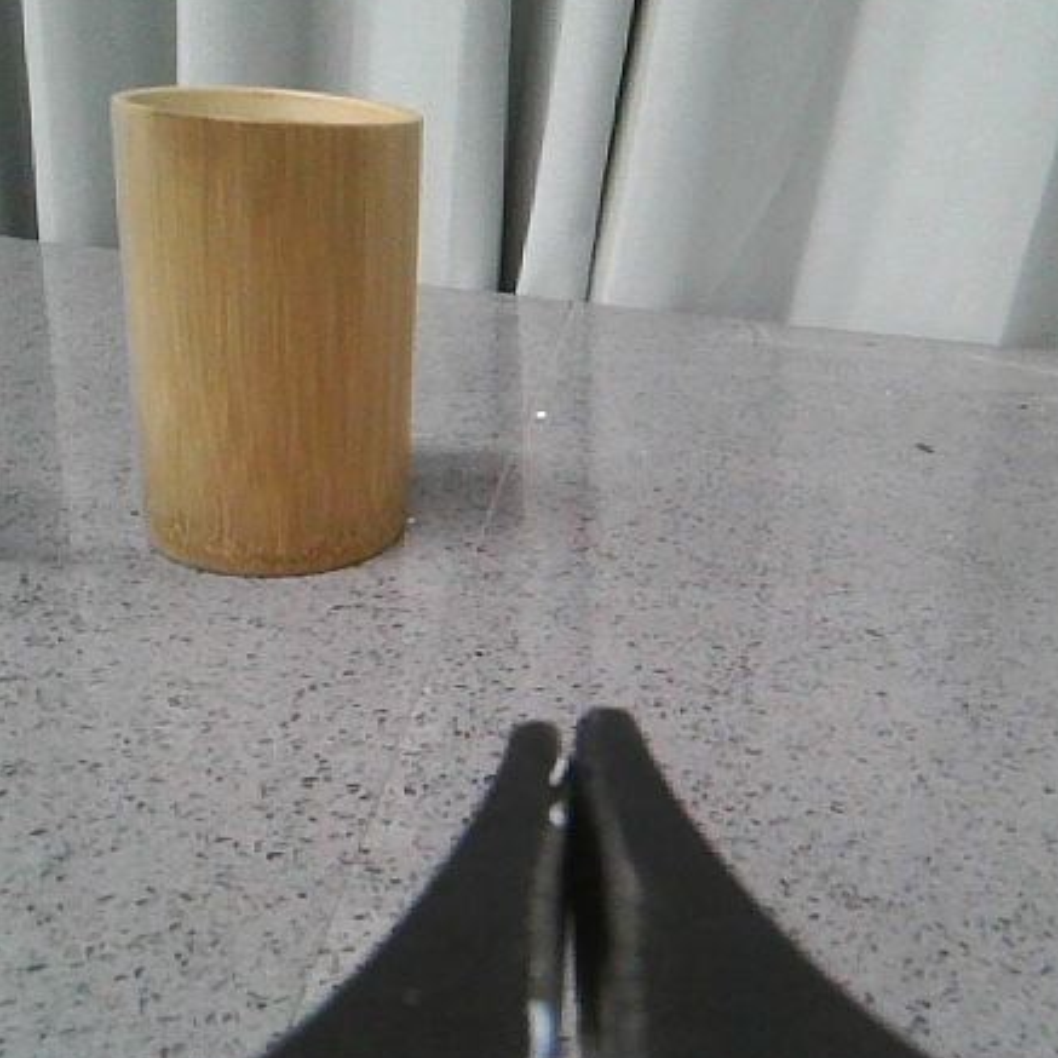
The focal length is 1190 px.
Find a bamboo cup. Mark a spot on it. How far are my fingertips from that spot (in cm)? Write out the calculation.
Where the fingertips would meet: pixel (598, 807), depth ≈ 11.7 cm
Bamboo cup: pixel (274, 332), depth ≈ 31.6 cm
Ahead = object depth − fingertip depth = 31.6 − 11.7 = 19.9 cm
Right of the fingertips ≈ -8.1 cm
Down from the fingertips ≈ -7.1 cm
Straight-line distance = √(ahead² + right² + down²) = √(19.9² + (-8.1)² + (-7.1)²) = 22.6 cm
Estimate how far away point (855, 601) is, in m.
0.365
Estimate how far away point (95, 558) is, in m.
0.348
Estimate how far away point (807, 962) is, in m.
0.074
